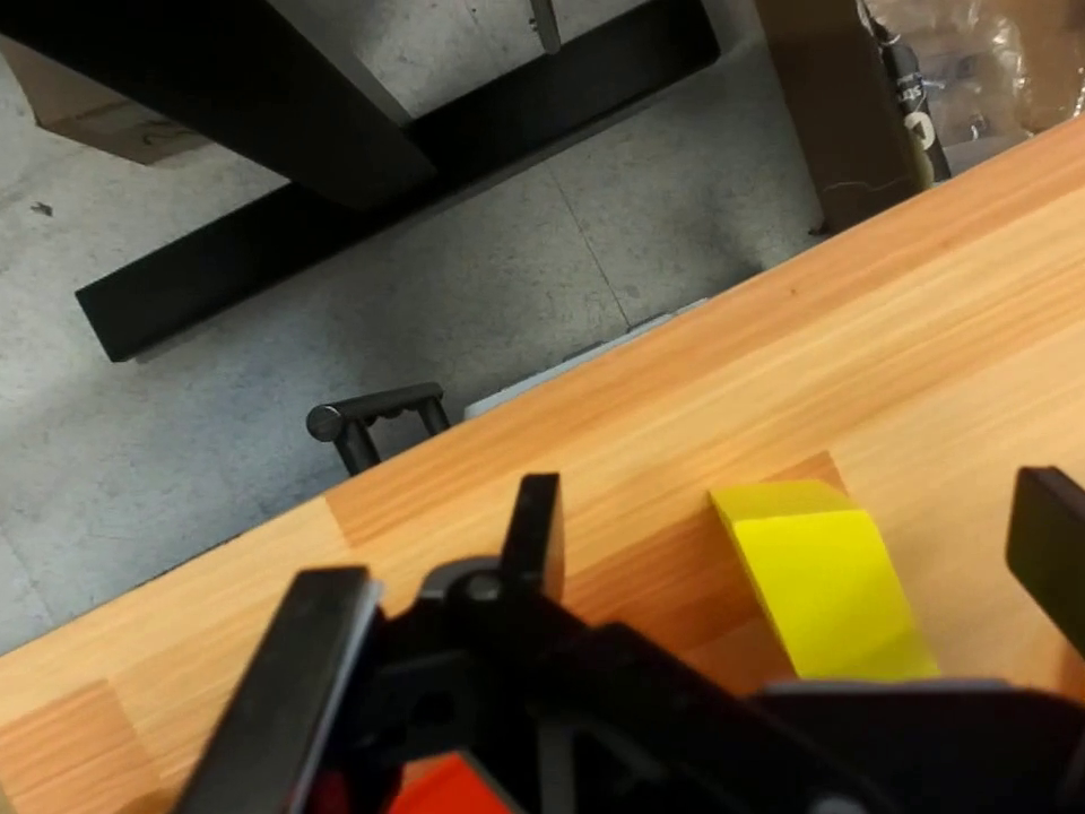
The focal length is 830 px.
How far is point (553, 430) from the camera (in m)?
0.209
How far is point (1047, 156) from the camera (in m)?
0.209
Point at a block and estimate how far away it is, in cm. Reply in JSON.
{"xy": [836, 592], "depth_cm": 17.0}
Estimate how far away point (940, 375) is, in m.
0.210
